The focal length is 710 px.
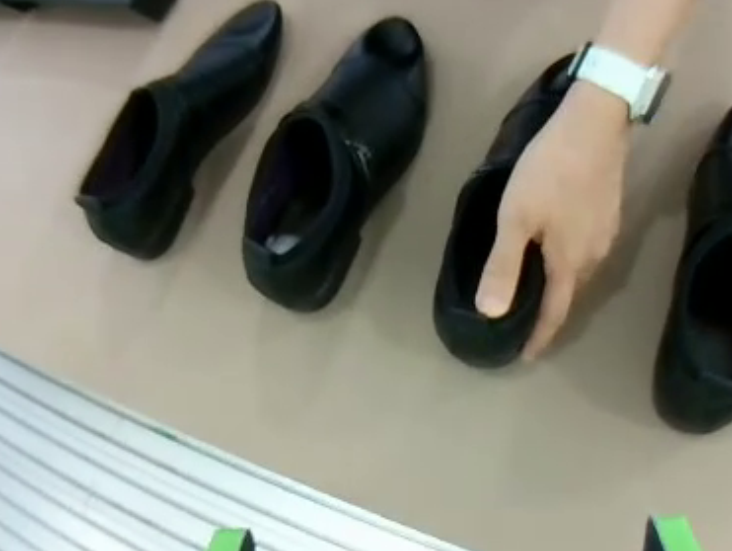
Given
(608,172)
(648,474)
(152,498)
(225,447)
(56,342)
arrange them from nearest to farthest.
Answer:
1. (608,172)
2. (648,474)
3. (225,447)
4. (56,342)
5. (152,498)

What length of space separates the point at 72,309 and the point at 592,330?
0.453 metres

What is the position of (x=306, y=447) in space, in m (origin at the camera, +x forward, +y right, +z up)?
(0.532, -0.046, -0.129)

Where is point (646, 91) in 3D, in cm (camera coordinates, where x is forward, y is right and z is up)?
(40.6, 16.9, 11.5)

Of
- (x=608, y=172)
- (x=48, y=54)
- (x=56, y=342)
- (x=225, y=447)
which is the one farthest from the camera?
(x=48, y=54)

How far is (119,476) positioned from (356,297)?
1.138 ft

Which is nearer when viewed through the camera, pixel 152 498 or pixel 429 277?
pixel 429 277

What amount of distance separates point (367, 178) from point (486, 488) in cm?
24.2

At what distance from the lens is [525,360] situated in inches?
20.30

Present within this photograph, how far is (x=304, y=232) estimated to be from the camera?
54.6cm

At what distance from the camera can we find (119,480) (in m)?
0.702

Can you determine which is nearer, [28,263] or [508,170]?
[508,170]

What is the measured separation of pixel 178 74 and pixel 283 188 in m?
0.170

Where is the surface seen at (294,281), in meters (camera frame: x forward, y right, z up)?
(0.507, -0.051, -0.004)

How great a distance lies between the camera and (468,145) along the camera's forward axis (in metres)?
0.583

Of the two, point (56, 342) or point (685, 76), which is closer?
point (685, 76)

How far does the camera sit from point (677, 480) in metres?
0.462

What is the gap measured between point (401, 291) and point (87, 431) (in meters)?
0.405

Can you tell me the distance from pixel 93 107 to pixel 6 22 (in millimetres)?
245

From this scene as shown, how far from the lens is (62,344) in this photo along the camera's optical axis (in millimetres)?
614

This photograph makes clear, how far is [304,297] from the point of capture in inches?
20.86

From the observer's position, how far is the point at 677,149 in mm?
542

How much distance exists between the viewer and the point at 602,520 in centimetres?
46.6
